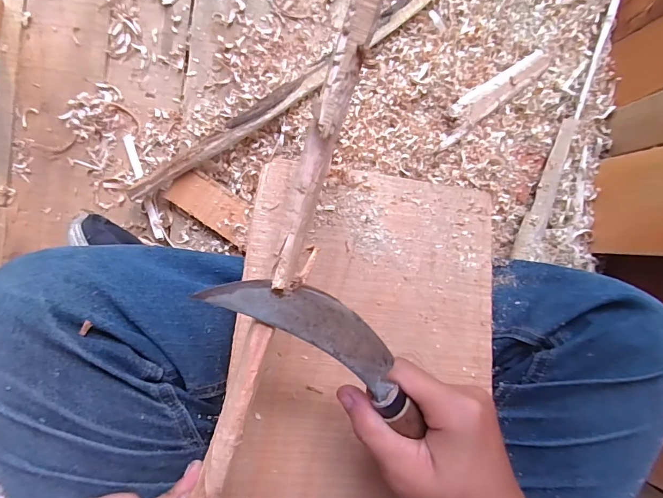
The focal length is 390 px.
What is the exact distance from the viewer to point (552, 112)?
48.8cm

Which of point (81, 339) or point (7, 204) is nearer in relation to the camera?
point (81, 339)

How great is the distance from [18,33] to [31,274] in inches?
13.23

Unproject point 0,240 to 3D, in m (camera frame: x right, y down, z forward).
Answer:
(-0.362, -0.009, 0.421)

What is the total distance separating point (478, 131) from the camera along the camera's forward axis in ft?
1.560

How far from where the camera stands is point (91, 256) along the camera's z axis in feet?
0.859

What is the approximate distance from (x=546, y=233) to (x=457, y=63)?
0.768 feet

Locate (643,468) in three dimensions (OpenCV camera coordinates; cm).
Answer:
(24.6, 17.3, 30.9)

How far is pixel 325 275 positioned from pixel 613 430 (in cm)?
24.4

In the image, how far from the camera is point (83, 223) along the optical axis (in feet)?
1.168

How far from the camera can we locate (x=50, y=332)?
0.220 meters

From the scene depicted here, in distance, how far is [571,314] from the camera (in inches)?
11.85

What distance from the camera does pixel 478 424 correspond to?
0.199 meters

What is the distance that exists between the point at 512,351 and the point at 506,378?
0.073 ft

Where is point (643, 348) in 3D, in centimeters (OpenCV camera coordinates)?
(23.5, 7.5, 29.5)

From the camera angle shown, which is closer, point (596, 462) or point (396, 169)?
point (596, 462)

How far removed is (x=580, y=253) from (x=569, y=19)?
0.958ft

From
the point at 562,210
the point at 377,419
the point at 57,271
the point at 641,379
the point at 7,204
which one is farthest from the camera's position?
the point at 562,210

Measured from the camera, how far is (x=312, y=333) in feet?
0.588

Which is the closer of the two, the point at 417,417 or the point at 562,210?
the point at 417,417

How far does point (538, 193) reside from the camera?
18.81 inches

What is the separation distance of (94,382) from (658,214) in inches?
20.86

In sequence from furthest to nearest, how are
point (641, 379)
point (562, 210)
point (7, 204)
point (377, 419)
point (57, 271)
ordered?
point (562, 210), point (7, 204), point (641, 379), point (57, 271), point (377, 419)
